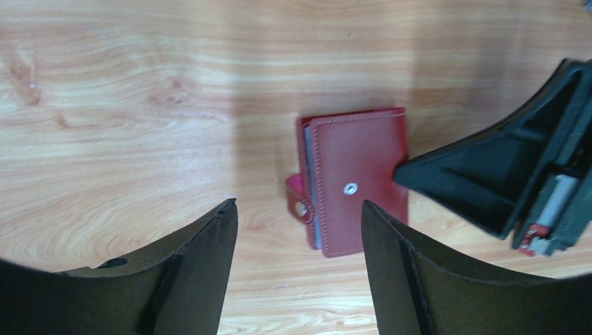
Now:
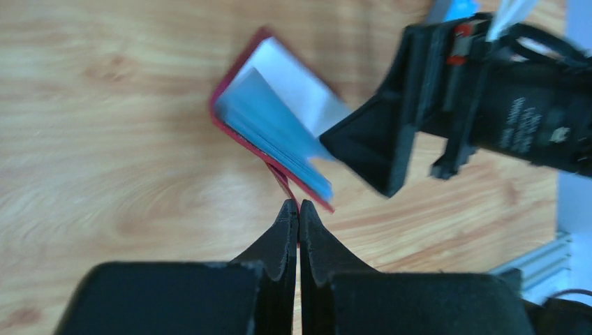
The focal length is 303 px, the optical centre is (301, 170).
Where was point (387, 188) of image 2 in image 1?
moved
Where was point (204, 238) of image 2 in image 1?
[260, 261]
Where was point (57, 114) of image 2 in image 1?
[127, 140]
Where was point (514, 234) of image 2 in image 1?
out of view
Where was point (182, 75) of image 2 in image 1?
[242, 94]
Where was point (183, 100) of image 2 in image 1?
[243, 122]
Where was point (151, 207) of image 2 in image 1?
hidden
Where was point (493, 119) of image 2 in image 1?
moved
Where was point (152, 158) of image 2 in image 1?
[211, 181]
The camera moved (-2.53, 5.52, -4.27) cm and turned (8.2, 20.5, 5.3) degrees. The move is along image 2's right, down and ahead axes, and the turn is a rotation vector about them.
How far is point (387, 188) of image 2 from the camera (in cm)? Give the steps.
Match in image 1: it moved, so can't triangulate
Depth by eye ~ 19.1 cm
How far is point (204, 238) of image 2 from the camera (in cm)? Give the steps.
Match in image 1: (260, 261)
Lens distortion: small
With the camera's turn undone = (260, 261) rotated by (-8.2, -20.5, -5.3) degrees = (145, 336)
Shift in y = 336 - 238 = 98 px
Pixels from centre = 336 - 170 = 166 px
Depth = (focal length * move down - pixels from centre * move ahead) / shift = (303 * 5.52 - 166 * (-4.27)) / 98 = (1672.56 - (-708.82)) / 98 = 2381.38 / 98 = 24.3 cm
